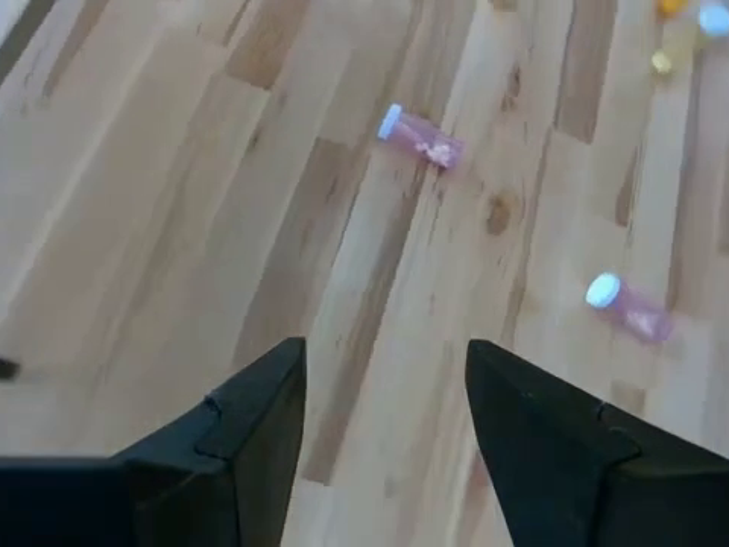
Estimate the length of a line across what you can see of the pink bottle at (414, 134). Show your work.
True size ≈ 6.8 cm
Opposite edges: (383, 118), (459, 157)
Size in pixels = √((459 - 383)² + (157 - 118)²) = 85 px
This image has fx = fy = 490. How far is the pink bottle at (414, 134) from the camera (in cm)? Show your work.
Distance = focal length · true size / size in pixels = 490 · 6.8 / 85 = 39.2 cm
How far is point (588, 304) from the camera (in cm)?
38.2
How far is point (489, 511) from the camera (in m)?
0.331
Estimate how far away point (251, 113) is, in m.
0.363
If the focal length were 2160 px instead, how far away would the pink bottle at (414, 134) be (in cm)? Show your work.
Distance = focal length · true size / size in pixels = 2160 · 6.8 / 85 = 172.8 cm
